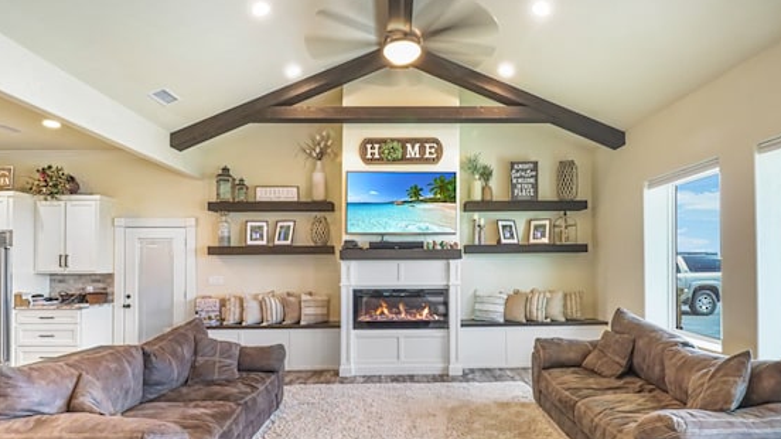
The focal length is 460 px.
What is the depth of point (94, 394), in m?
2.570
